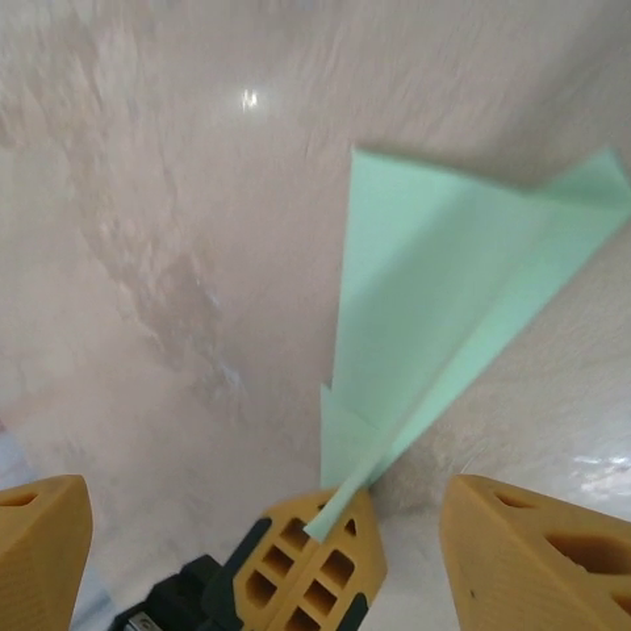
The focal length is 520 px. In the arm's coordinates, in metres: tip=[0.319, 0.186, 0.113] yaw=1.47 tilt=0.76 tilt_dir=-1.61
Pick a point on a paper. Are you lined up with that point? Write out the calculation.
Paper: pixel (456, 257)
Spot straight below the gripper: (496, 305)
Gap right in the image ≈ -0.014 m
Gap up in the image ≈ 0.012 m
Image right, in the arm's axes = (cos(yaw), sin(yaw)) = (cos(1.47), sin(1.47)) = (0.101, 0.995)
Image up, in the arm's axes = (-sin(yaw), cos(yaw)) = (-0.995, 0.101)
Move = gap right · image right + gap up · image up = -0.014 · (0.101, 0.995) + 0.012 · (-0.995, 0.101) = (-0.013, -0.013) m
Goal = tip + move = (0.319, 0.186) + (-0.013, -0.013) = (0.306, 0.173) m
Length of the move = √((-0.013)² + (-0.013)²) = 0.018 m
Lined up (within 0.02 m)? 0.018 < 0.02, so yes
